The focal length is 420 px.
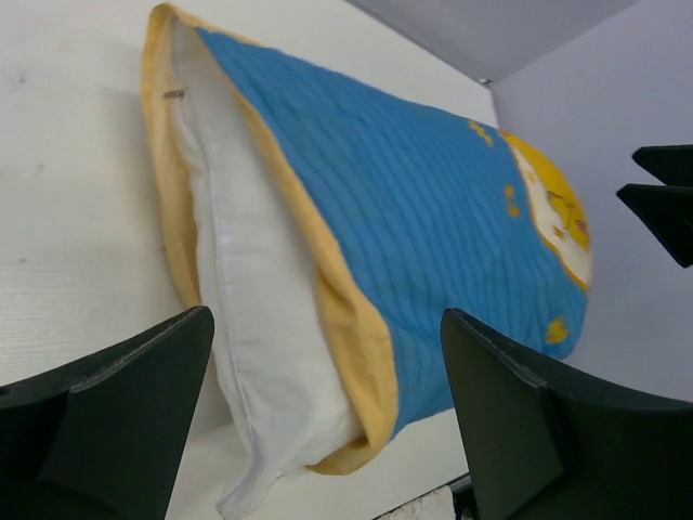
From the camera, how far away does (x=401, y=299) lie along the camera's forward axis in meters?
0.266

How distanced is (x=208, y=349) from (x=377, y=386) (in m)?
0.130

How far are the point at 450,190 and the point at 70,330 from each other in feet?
0.987

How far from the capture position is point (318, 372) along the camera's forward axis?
246mm

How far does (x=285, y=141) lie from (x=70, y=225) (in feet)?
0.627

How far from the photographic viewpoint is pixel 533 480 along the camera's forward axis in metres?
0.079

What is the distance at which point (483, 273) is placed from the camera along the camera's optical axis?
31.9cm

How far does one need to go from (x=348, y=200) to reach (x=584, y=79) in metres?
0.789

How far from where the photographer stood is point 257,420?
9.62 inches

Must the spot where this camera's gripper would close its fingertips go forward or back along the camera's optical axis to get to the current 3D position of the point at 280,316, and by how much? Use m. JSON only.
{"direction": "forward", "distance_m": 0.104}

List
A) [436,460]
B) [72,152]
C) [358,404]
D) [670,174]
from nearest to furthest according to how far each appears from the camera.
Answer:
[358,404]
[72,152]
[670,174]
[436,460]

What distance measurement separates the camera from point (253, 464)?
241 millimetres

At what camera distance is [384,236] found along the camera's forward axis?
26.7 centimetres

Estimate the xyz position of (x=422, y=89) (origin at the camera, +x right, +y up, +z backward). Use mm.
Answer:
(137, 301, -716)

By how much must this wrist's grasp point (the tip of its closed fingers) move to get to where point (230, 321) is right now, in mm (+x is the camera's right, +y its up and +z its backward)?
(-63, -16, -110)

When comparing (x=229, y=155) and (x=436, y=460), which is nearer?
(x=229, y=155)

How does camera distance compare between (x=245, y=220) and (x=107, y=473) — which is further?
(x=245, y=220)

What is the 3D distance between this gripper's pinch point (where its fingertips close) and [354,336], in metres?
0.098

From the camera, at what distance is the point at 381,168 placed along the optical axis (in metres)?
0.288

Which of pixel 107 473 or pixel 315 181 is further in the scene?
pixel 315 181

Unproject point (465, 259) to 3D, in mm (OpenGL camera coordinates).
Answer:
(90, 5, -308)

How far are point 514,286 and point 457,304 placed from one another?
0.244 ft

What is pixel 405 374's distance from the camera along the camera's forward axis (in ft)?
0.873

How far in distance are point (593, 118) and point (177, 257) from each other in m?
0.811

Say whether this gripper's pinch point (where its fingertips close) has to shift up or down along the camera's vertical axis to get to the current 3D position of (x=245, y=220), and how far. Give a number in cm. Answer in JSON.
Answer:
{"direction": "up", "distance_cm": 4.6}

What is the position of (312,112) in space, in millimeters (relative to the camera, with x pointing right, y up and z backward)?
(-20, 102, -280)

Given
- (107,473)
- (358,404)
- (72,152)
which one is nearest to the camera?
(107,473)
